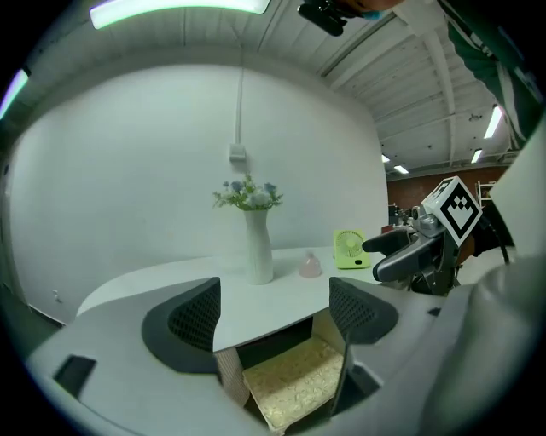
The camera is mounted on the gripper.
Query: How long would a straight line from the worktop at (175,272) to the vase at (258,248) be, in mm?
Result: Around 394 mm
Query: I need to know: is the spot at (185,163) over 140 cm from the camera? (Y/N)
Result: N
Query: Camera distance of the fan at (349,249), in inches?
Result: Around 17.8 in
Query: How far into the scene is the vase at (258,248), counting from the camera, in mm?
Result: Around 372 mm
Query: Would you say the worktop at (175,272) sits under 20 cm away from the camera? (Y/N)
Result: N
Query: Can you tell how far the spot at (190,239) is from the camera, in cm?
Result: Around 60.2 cm
